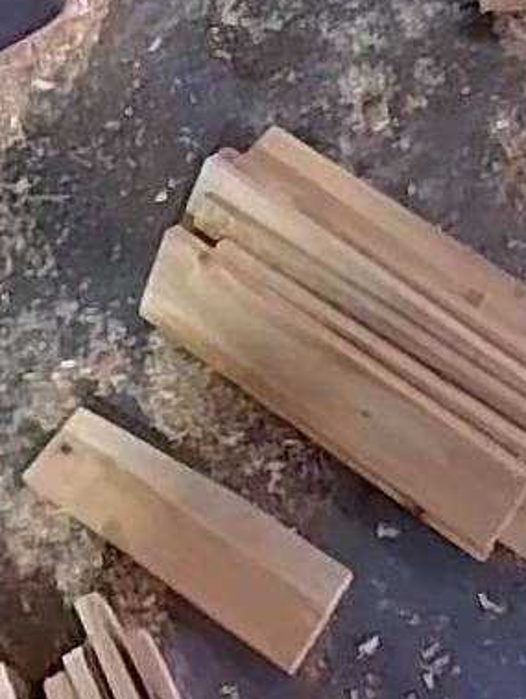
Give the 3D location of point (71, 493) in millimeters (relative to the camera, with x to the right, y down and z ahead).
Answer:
(-120, 89, 683)

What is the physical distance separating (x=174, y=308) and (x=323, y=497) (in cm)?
15.7

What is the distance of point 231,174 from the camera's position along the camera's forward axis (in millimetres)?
707

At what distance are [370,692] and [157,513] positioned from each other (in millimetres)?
165

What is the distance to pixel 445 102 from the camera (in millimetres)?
809

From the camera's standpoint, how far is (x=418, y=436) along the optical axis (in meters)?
0.650

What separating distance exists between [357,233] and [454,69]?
207 millimetres

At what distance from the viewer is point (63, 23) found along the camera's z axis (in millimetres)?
824

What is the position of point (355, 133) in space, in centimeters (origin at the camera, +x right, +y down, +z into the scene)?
(7.0, -16.3, 79.7)

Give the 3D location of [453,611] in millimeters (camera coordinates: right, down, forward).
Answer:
(114, 156, 653)

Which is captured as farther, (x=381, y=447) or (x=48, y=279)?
(x=48, y=279)

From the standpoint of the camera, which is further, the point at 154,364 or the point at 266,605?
the point at 154,364

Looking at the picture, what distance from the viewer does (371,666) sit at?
0.644m

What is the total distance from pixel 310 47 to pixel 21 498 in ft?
1.335

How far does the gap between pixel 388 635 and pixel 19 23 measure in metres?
0.427

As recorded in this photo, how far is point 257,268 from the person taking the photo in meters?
0.686

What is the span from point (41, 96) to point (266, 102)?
0.561 ft

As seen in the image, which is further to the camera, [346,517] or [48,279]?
[48,279]

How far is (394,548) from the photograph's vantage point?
26.22 inches

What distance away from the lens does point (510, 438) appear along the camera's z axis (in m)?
0.632

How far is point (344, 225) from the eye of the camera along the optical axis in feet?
2.306
